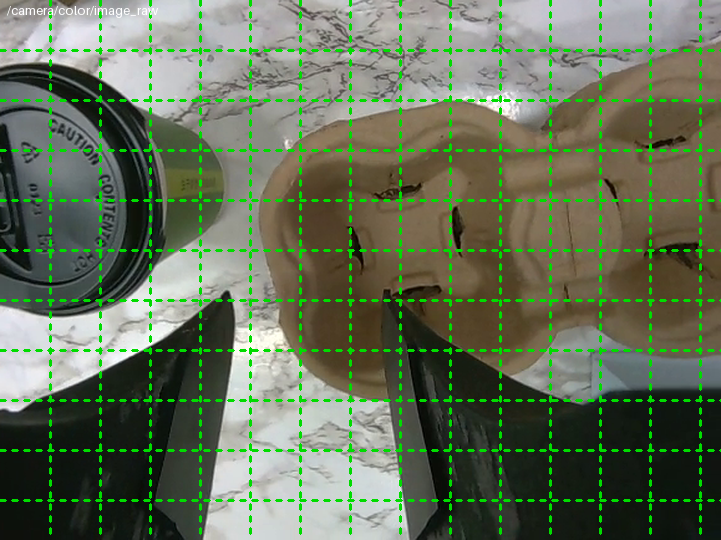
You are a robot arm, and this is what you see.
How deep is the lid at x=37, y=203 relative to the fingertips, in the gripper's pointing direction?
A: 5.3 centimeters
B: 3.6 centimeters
B

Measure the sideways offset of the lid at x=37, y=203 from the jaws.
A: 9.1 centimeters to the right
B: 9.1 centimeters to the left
B

